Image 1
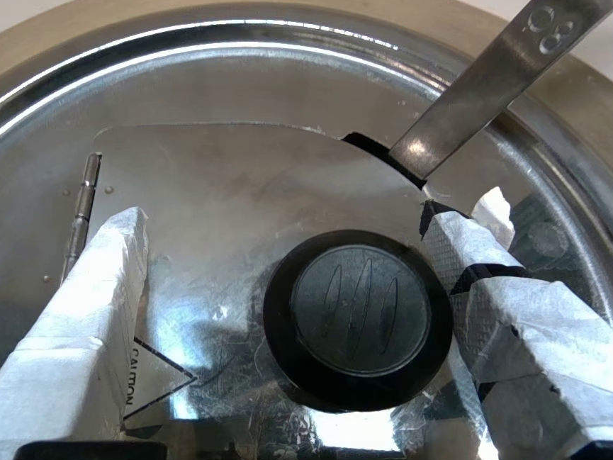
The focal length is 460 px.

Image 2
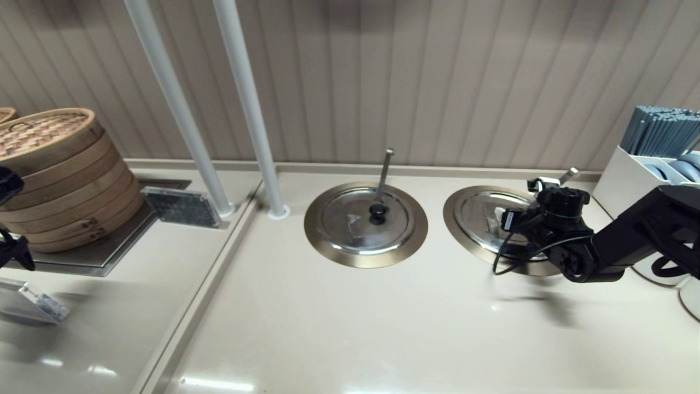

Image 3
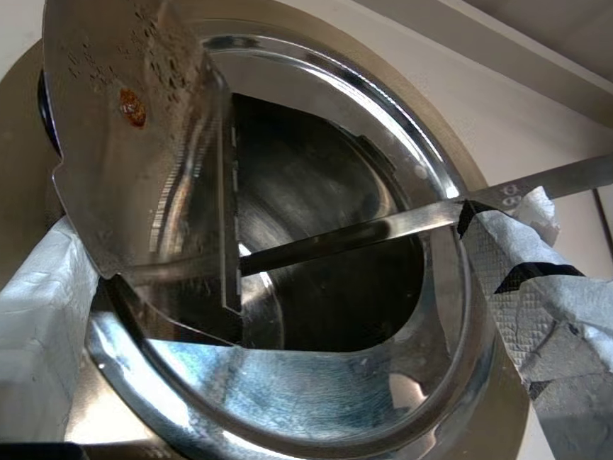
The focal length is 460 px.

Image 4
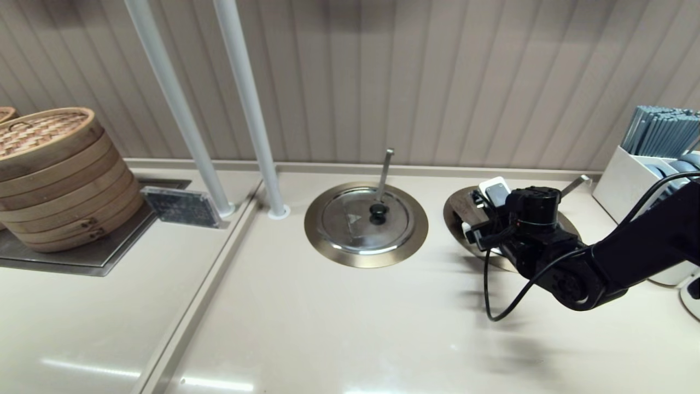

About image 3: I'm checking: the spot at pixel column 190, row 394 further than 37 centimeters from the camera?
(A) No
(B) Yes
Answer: (A) No
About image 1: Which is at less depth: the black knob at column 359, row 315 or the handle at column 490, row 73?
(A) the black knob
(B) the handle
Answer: (A) the black knob
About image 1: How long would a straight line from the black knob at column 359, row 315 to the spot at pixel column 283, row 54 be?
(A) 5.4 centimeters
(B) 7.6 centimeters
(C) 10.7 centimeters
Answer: (C) 10.7 centimeters
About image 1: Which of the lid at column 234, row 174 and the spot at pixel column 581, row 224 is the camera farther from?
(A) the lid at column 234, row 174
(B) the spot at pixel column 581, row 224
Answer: (B) the spot at pixel column 581, row 224
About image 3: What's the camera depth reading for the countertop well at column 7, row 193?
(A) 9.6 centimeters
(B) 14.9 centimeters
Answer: (B) 14.9 centimeters
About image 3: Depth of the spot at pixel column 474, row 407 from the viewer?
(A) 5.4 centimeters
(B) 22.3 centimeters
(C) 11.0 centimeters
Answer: (B) 22.3 centimeters
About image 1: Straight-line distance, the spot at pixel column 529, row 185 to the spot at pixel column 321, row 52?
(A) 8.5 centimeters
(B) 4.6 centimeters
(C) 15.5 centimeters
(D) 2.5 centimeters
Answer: (A) 8.5 centimeters
